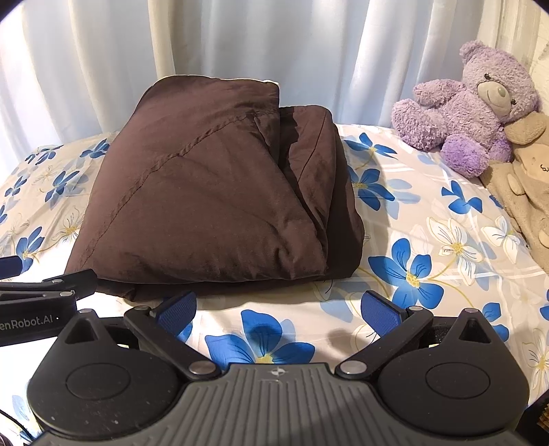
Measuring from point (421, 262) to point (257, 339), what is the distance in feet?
0.74

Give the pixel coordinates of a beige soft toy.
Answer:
[525,178]

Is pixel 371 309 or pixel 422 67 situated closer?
pixel 371 309

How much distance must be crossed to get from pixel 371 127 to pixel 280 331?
0.47 metres

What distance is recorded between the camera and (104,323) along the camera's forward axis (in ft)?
0.24

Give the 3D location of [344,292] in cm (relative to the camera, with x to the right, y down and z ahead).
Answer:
(7.2, 6.3, 27.0)

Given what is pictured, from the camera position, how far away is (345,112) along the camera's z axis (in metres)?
0.61

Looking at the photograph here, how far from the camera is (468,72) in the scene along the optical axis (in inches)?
13.43

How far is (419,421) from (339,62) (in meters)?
0.66

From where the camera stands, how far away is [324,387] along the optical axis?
1.99 inches

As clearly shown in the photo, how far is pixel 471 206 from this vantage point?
360 millimetres

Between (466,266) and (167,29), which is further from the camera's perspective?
(167,29)

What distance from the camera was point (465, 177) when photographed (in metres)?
0.41

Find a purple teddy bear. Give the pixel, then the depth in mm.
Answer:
[470, 109], 382 mm

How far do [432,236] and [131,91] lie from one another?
2.340 ft

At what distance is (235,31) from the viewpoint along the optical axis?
0.42 metres

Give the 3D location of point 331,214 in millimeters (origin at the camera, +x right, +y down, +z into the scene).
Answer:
(53, -20, 252)

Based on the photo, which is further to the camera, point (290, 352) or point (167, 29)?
point (167, 29)

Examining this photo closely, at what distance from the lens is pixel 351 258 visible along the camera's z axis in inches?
9.67
